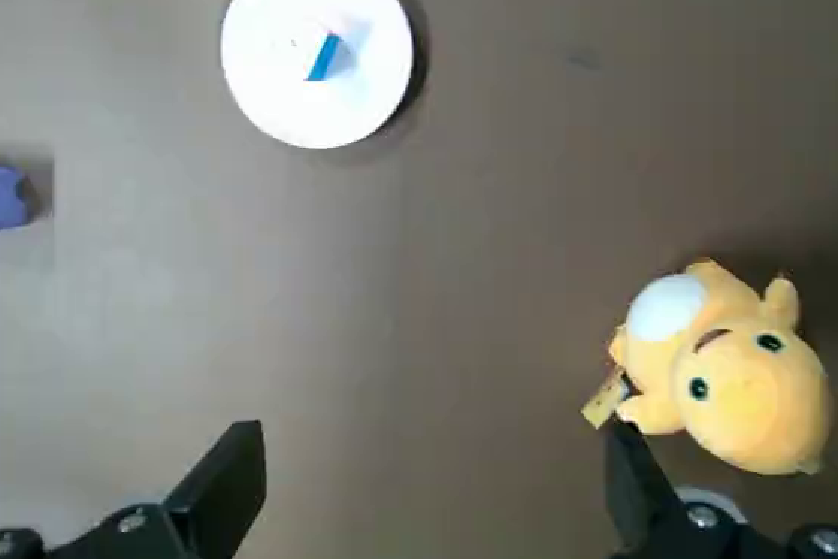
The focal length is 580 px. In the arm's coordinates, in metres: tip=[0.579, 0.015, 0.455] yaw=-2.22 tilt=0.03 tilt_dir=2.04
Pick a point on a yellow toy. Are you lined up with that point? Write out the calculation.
Yellow toy: at (720, 369)
Going straight down, the gripper lands at: (471, 215)
Error right in the picture: about 0.183 m
Error up in the picture: about -0.089 m
Picture right, in the arm's axes = (cos(yaw), sin(yaw)) = (cos(-2.22), sin(-2.22)) = (-0.605, -0.797)
Picture up, in the arm's axes = (-sin(yaw), cos(yaw)) = (0.797, -0.605)
Move = error right * picture right + error up * picture up = 0.183 * (-0.605, -0.797) + (-0.089) * (0.797, -0.605) = (-0.182, -0.092) m
Target = tip + move = (0.579, 0.015) + (-0.182, -0.092) = (0.397, -0.077) m
Length of the move = sqrt((-0.182)^2 + (-0.092)^2) = 0.204 m
Lined up (within 0.02 m)? 0.204 >= 0.02, so no
